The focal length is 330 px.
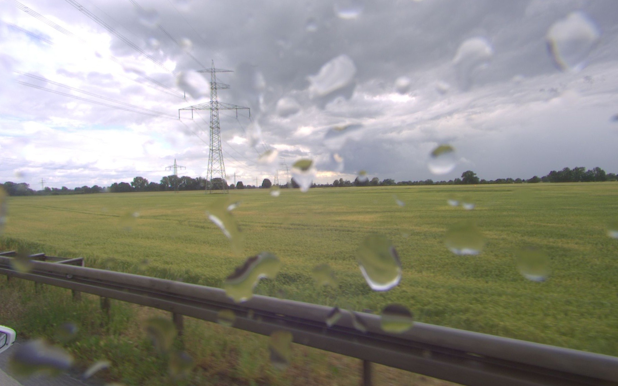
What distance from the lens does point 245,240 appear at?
16466 millimetres

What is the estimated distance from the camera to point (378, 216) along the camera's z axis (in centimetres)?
2863

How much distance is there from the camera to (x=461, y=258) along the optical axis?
11.7 meters

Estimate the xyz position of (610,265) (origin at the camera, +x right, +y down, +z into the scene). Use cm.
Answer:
(955, 220, 1046)

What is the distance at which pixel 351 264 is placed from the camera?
11.3 meters

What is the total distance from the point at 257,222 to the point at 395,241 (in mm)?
13196

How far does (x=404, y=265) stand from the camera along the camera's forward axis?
10.9 meters

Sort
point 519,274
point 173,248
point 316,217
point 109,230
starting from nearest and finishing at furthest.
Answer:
point 519,274 < point 173,248 < point 109,230 < point 316,217

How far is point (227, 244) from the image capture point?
50.7 feet

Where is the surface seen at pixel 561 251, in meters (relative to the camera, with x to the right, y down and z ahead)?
(9.64, 2.17, 12.59)

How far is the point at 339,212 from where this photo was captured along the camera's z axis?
34897 mm

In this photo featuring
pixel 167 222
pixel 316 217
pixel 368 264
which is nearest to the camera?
pixel 368 264

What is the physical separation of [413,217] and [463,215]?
4276 millimetres

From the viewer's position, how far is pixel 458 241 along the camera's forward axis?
1545 cm

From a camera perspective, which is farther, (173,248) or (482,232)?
(482,232)

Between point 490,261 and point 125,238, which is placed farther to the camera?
point 125,238

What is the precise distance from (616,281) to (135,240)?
62.5 feet

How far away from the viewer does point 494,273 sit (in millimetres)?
9771

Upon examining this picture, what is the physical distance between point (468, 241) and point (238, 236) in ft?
37.4

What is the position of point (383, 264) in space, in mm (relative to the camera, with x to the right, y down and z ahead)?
(2538, 2346, 11257)

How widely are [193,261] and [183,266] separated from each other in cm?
120

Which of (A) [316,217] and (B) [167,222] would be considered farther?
(A) [316,217]

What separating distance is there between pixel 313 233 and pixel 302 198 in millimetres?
59781
